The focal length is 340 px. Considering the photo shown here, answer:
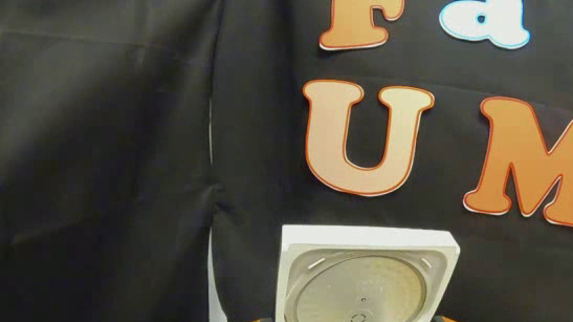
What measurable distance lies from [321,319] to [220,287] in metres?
0.70

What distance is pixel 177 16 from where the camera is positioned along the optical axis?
0.80 m

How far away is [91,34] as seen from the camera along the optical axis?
0.57 meters

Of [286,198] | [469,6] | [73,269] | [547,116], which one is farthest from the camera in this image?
[286,198]

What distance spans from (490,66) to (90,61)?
90.8 centimetres

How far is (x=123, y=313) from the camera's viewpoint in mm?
663

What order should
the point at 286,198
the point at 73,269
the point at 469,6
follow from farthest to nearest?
the point at 286,198 → the point at 469,6 → the point at 73,269

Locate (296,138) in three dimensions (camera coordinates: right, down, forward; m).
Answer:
(0.028, -0.070, 0.935)

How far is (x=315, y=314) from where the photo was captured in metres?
0.41

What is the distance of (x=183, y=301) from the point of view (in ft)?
2.88

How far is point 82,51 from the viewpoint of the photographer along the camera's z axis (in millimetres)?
556

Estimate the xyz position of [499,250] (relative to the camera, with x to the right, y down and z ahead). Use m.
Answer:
(0.521, 0.248, 0.679)

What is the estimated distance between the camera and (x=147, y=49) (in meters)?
0.73

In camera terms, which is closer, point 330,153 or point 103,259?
point 103,259

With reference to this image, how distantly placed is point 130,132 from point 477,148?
813 millimetres

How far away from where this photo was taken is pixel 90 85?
1.944ft

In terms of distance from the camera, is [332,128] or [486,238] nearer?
[486,238]

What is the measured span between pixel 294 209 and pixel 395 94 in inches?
18.01

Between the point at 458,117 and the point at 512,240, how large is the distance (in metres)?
0.38

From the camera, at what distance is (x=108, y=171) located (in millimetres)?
659

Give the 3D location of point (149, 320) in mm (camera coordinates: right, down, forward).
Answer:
(-385, 455, 738)

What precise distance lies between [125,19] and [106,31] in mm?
67
